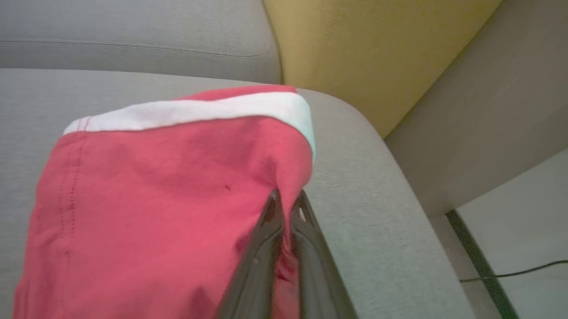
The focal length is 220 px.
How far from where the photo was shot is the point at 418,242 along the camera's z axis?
213 mm

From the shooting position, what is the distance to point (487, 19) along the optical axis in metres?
0.349

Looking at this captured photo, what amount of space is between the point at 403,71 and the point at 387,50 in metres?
0.065

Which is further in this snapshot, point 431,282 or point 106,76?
point 106,76

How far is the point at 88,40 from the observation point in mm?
324

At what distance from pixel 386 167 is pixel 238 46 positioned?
13.39 inches

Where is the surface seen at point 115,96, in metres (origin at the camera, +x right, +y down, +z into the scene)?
(-0.182, -0.087, 0.229)

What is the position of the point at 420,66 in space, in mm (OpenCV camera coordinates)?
(253, -207, 398)

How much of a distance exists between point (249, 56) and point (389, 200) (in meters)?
0.353

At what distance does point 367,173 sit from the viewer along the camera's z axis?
251 millimetres

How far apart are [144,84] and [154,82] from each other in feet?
0.038

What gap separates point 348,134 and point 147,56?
0.344 meters

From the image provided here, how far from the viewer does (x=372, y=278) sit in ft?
0.584

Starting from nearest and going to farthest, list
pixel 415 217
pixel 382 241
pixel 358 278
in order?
pixel 358 278 → pixel 382 241 → pixel 415 217

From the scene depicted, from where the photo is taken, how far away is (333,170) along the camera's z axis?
0.237 metres

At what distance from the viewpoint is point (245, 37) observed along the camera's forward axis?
41.9cm

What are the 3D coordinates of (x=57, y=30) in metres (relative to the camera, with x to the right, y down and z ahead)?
(-0.356, -0.230, 0.315)

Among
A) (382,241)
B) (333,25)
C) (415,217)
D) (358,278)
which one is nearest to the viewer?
(358,278)

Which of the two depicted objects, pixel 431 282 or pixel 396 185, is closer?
pixel 431 282

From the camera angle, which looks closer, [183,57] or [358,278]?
[358,278]

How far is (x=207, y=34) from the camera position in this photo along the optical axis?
0.390 meters

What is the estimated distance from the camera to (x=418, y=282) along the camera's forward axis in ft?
0.614

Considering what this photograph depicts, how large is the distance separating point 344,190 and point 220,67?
0.319m
